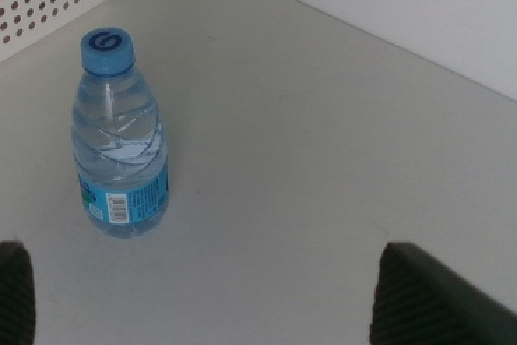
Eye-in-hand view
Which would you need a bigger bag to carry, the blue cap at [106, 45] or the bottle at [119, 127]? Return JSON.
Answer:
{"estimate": "the bottle"}
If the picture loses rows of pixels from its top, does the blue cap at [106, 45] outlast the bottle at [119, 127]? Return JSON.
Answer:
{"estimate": "no"}
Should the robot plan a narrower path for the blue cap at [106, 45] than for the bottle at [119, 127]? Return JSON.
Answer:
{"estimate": "yes"}
